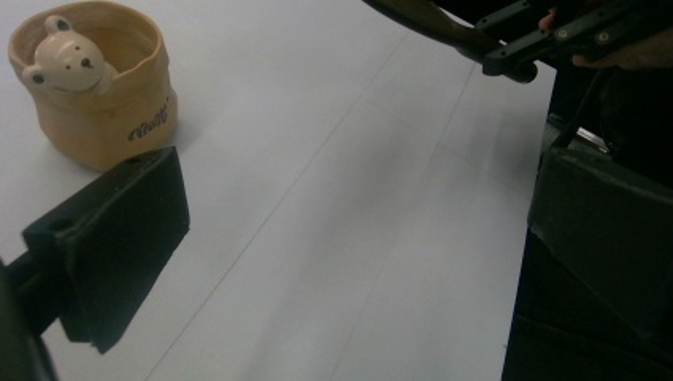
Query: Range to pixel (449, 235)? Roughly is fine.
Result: Measured from the camera, pixel (449, 235) is 29 cm away.
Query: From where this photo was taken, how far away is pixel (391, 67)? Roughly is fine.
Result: Seen from the camera, pixel (391, 67) lies at a depth of 39 cm.
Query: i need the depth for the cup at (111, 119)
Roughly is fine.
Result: The camera sees the cup at (111, 119) at a depth of 20 cm.
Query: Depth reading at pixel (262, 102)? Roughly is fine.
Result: Pixel (262, 102) lies at roughly 31 cm from the camera.
